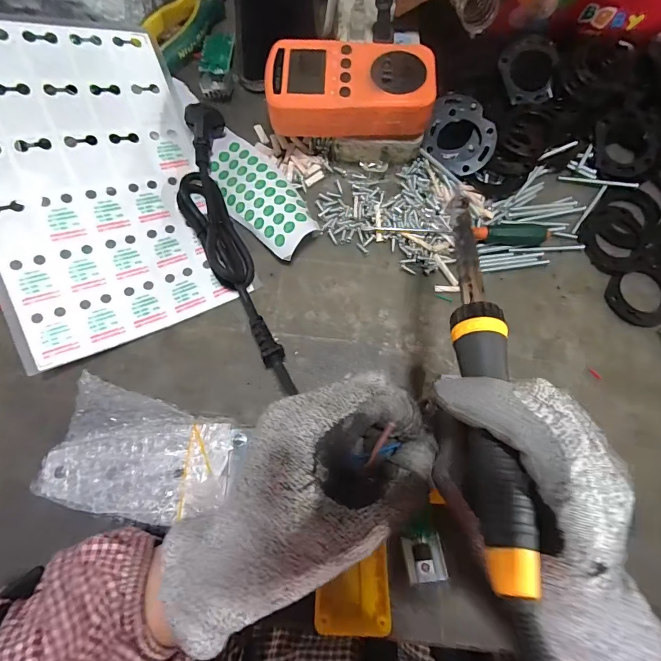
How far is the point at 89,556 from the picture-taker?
18.7 centimetres

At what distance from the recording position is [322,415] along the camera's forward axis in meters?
0.168

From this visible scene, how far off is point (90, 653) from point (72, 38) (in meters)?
0.416

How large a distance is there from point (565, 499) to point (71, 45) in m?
0.448

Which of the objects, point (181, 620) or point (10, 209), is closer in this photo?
point (181, 620)

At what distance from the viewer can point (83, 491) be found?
25.5 cm

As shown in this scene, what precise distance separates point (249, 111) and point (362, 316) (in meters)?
0.226

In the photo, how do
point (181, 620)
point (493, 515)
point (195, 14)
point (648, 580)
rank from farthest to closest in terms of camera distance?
point (195, 14)
point (648, 580)
point (181, 620)
point (493, 515)

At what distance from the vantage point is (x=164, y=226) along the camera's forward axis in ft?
1.064

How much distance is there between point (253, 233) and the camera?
32.2cm

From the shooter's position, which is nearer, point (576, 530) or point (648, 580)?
point (576, 530)

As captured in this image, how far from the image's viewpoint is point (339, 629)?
23.4 cm

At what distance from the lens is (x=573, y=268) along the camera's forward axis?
1.047 feet

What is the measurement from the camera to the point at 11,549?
0.263 m

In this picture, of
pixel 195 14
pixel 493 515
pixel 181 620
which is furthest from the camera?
pixel 195 14

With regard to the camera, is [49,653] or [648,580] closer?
[49,653]

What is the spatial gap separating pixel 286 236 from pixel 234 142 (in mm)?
118

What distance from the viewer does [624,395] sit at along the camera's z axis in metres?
0.294

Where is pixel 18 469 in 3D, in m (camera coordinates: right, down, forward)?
(-0.223, 0.099, 0.275)

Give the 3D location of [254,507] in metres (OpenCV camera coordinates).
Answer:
(-0.033, 0.078, 0.168)

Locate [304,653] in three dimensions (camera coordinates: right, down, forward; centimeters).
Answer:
(-2.4, 30.1, 36.0)

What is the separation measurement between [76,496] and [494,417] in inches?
10.45

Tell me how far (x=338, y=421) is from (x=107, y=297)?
0.763ft
